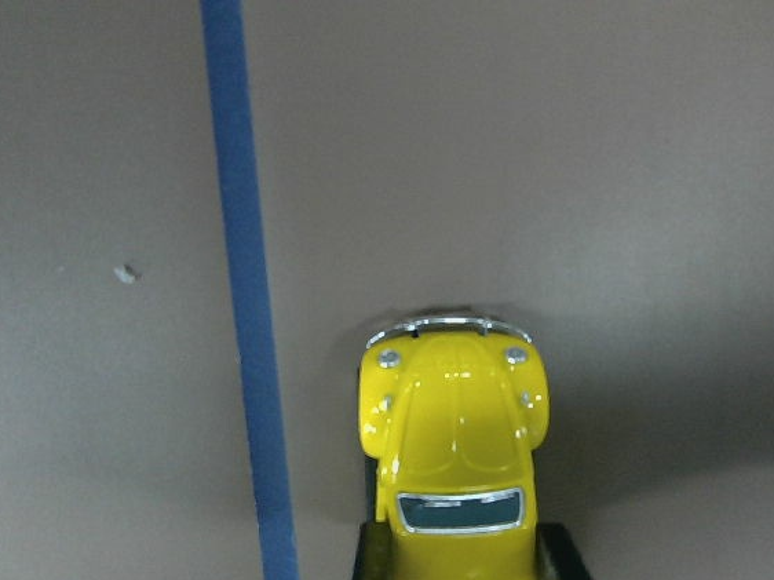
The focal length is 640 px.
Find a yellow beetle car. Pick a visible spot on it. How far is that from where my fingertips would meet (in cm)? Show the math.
Where the fingertips would meet: pixel (462, 562), depth ≈ 16.0 cm
Yellow beetle car: pixel (453, 385), depth ≈ 14.6 cm
Ahead = object depth - fingertip depth = 14.6 - 16.0 = -1.4 cm
Right of the fingertips ≈ -0.3 cm
Down from the fingertips ≈ -4.6 cm
Total distance = √(ahead² + right² + down²) = √((-1.4)² + (-0.3)² + (-4.6)²) = 4.8 cm
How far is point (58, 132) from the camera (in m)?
0.159
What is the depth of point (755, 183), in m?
0.170
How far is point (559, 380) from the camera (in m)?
0.176
